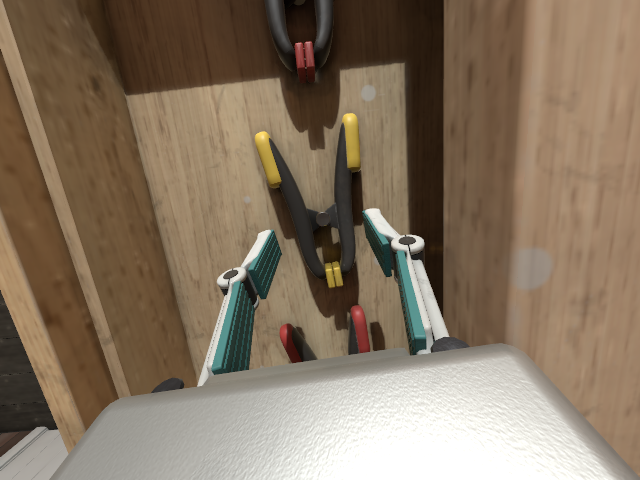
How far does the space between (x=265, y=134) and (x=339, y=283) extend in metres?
0.151

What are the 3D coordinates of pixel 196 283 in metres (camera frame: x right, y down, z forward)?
(-0.134, 0.047, 0.246)

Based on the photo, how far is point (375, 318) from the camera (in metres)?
0.255

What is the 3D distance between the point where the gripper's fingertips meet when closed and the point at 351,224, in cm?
5.1

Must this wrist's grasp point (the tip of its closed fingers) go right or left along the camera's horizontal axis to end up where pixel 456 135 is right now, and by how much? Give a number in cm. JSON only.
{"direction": "right", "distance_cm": 6.1}

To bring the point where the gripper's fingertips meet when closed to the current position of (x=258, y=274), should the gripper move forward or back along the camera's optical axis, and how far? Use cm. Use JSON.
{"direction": "back", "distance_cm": 3.2}

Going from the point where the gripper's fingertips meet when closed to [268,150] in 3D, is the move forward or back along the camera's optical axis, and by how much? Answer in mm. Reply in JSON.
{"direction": "forward", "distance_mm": 25}

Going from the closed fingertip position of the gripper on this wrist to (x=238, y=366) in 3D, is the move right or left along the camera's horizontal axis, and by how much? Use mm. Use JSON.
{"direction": "left", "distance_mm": 33}

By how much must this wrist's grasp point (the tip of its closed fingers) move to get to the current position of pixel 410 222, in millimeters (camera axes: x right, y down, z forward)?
(93, -20, 61)

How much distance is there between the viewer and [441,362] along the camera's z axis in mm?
46

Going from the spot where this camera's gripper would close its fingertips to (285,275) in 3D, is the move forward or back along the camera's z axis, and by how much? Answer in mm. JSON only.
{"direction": "forward", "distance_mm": 72}

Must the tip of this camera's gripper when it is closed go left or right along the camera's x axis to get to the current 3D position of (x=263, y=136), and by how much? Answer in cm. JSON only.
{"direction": "left", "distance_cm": 4.9}

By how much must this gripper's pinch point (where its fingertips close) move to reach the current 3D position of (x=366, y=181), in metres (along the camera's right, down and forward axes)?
(0.046, -0.060, 0.053)

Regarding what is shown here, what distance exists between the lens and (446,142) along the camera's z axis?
0.111 meters

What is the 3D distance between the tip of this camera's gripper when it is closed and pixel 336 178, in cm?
6.8

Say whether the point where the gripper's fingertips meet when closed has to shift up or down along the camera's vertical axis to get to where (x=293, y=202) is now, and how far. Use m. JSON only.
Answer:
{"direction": "up", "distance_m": 0.036}

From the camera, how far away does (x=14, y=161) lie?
135 mm

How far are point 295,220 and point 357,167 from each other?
2.87 inches

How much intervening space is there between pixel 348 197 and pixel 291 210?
0.175ft

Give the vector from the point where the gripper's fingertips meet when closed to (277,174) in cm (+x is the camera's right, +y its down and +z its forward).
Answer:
(-3.8, -6.0, 2.9)
